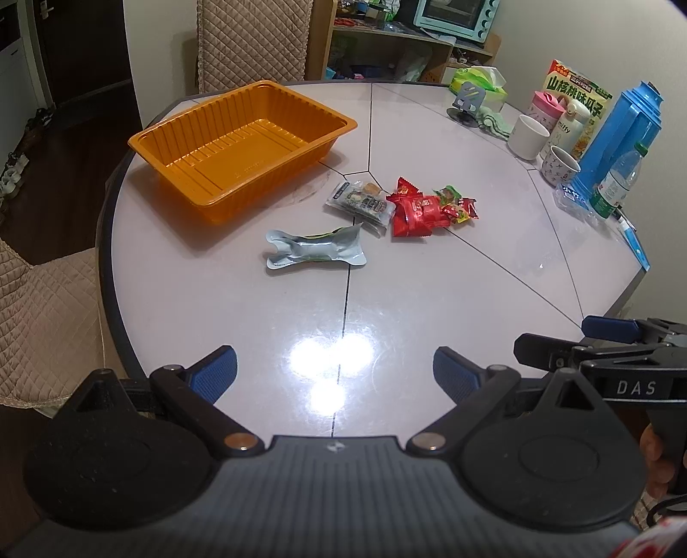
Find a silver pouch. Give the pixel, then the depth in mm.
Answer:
[316, 249], 356 mm

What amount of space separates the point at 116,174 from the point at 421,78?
1.425 meters

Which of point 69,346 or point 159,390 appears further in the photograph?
point 69,346

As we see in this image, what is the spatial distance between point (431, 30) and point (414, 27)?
9.4cm

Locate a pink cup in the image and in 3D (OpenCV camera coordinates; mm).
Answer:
[545, 103], at (514, -410, 577)

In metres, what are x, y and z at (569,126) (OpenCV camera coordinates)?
(0.556, -0.344, 0.552)

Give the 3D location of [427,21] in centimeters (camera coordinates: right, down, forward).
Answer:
(39.7, -108.8, 103.3)

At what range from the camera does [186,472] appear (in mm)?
47

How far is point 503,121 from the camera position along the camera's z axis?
26.84 inches

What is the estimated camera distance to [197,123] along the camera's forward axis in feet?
1.415

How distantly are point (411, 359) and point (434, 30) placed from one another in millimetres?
1444

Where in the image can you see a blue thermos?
(618,133)

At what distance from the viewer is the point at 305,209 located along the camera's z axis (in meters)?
0.418

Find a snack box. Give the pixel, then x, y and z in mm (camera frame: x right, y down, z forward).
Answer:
(576, 92), at (652, -484, 579)

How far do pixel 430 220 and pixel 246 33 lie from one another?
3.487 ft

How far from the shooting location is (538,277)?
0.422m

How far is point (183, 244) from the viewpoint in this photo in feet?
1.172

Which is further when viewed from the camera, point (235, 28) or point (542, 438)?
point (235, 28)

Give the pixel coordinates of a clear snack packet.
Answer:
(361,202)

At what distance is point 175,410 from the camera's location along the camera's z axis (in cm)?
7.2

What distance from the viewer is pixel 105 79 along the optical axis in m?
1.873

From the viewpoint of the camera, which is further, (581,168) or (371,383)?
(581,168)

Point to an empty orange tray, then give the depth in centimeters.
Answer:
(241, 146), 47.3 centimeters
